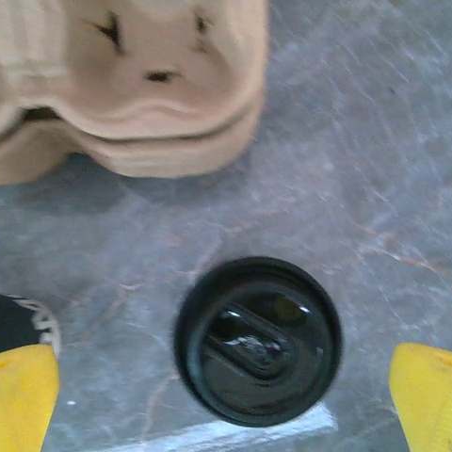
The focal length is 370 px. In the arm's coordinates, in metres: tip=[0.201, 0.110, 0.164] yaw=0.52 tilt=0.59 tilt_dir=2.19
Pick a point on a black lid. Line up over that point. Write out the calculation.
Black lid: pixel (256, 341)
Where the gripper would land: (234, 317)
Gap right in the image ≈ 0.011 m
Gap up in the image ≈ -0.012 m
Image right, in the arm's axes = (cos(yaw), sin(yaw)) = (cos(0.52), sin(0.52)) = (0.868, 0.497)
Image up, in the arm's axes = (-sin(yaw), cos(yaw)) = (-0.497, 0.868)
Move = gap right × image right + gap up × image up = 0.011 × (0.868, 0.497) + (-0.012) × (-0.497, 0.868) = (0.016, -0.005) m
Goal = tip + move = (0.201, 0.110) + (0.016, -0.005) = (0.217, 0.105) m
Length of the move = √(0.016² + (-0.005)²) = 0.017 m
Lined up already (within 0.02 m)? 0.017 < 0.02, so yes
